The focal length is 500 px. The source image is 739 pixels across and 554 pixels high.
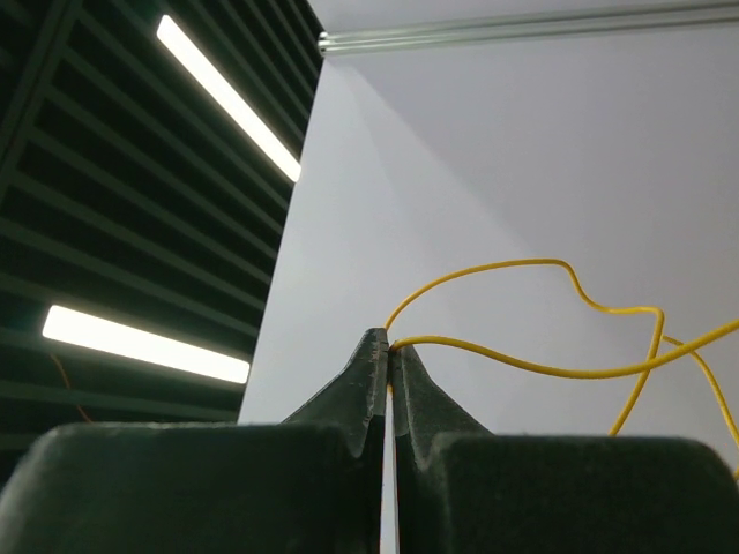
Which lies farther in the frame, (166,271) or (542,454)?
(166,271)

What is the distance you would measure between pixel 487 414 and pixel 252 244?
2.10 m

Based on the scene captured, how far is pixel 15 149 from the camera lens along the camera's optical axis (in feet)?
4.80

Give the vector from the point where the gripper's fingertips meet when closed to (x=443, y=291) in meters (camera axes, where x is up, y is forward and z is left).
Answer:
(-0.002, 0.601, -0.106)

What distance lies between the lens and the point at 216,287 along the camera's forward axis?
2.36 metres

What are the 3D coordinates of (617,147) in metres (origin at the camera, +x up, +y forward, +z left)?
(0.195, 0.728, -0.371)

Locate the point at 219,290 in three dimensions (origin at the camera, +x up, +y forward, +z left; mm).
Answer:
(-63, 2386, 702)

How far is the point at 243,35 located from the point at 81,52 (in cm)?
91.2

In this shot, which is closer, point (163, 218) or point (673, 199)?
point (673, 199)

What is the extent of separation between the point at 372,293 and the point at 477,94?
1.256 feet

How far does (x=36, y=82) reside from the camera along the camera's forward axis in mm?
1507

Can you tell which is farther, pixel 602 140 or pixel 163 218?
pixel 163 218

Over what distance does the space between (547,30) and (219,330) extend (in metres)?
2.00

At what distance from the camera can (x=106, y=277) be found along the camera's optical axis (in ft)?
5.98

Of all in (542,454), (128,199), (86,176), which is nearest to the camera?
(542,454)

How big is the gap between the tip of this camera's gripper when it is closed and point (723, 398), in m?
0.62

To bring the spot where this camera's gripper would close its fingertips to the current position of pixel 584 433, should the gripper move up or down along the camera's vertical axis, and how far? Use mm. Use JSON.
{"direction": "down", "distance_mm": 182}

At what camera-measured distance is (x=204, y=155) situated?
7.443ft

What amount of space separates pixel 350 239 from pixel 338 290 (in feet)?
0.29

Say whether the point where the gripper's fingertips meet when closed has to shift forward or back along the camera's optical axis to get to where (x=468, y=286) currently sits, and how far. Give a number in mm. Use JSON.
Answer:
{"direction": "forward", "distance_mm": 591}

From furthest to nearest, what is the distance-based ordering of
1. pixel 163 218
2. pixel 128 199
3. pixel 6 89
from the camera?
pixel 163 218
pixel 128 199
pixel 6 89

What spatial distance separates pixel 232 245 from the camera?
246.7cm

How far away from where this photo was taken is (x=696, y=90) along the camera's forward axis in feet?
2.34

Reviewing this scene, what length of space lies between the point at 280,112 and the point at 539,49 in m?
2.16

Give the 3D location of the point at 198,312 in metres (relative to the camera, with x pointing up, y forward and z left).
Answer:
(-0.157, 2.258, 0.762)

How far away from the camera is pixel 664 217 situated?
26.52 inches

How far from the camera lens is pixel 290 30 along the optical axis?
278.9 cm
